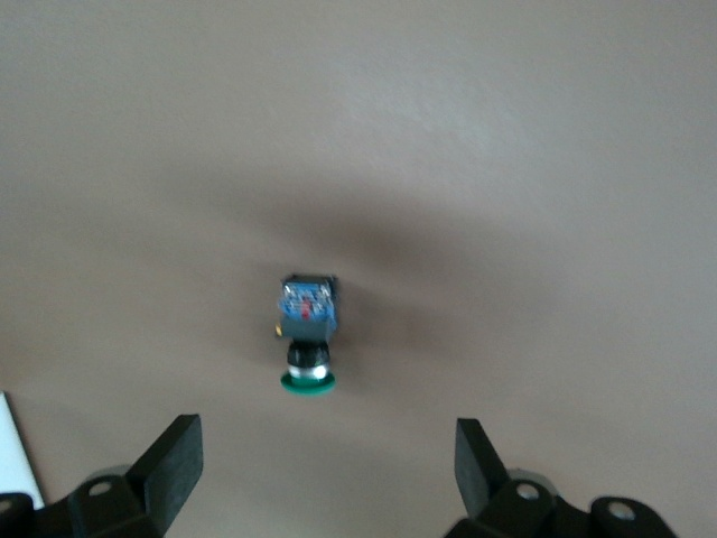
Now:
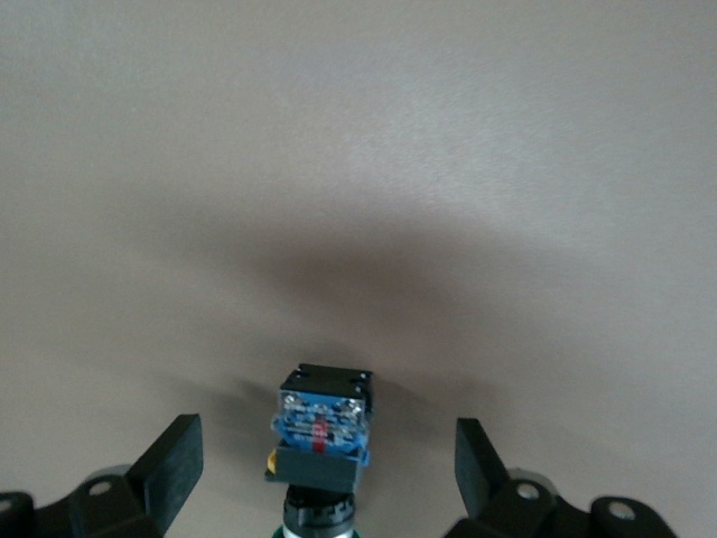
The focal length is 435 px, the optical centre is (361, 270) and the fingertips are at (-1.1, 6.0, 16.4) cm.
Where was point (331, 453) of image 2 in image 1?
[312, 320]
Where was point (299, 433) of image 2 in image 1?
[294, 309]
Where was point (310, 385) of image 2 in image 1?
[299, 280]
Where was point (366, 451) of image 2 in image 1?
[333, 318]
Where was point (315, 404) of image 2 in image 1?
[302, 291]
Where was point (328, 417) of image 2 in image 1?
[310, 299]
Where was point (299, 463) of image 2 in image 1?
[294, 325]
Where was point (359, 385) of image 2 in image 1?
[328, 280]
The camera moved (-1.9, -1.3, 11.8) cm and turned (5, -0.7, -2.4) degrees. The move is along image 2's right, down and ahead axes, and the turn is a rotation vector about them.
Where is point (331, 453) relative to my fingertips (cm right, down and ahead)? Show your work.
Same point in image 1: (312, 320)
Lens distortion: small
Corrected for the turn = (312, 320) rotated by (-5, 0.7, 2.4) degrees = (314, 357)
Disparity in y = 357 - 453 = -96 px
Pixels from centre = 357 - 270 = 87 px
Depth = (focal length * move down - pixels from centre * move ahead) / disparity = (435 * (-1.3) - 87 * 11.8) / (-96) = (-565.5 - 1026.6) / (-96) = -1592.1 / (-96) = 16.6 cm
Right of the camera = (x - centre x) * depth / focal length = (331 - 361) * 16.6 / 435 = -1.1 cm
Down from the camera = (y - centre y) * depth / focal length = (453 - 270) * 16.6 / 435 = 7.0 cm
Offset = (right, down, depth) - fingertips = (-1.1, 7.0, 16.6) - (-1.1, 6.0, 16.4) = (0.0, 1.0, 0.2) cm
Would the fingertips close on that exact spot? maybe
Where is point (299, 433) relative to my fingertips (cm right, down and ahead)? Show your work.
Same point in image 1: (294, 309)
Lens distortion: small
Corrected for the turn = (294, 309) rotated by (-5, 0.7, 2.4) degrees = (296, 345)
Disparity in y = 345 - 433 = -88 px
Pixels from centre = 345 - 270 = 75 px
Depth = (focal length * move down - pixels from centre * move ahead) / disparity = (435 * (-1.3) - 75 * 11.8) / (-88) = (-565.5 - 885) / (-88) = -1450.5 / (-88) = 16.5 cm
Right of the camera = (x - centre x) * depth / focal length = (299 - 361) * 16.5 / 435 = -2.4 cm
Down from the camera = (y - centre y) * depth / focal length = (433 - 270) * 16.5 / 435 = 6.2 cm
Offset = (right, down, depth) - fingertips = (-2.4, 6.2, 16.5) - (-1.1, 6.0, 16.4) = (-1.3, 0.2, 0.1) cm
Would the fingertips close on that exact spot? yes
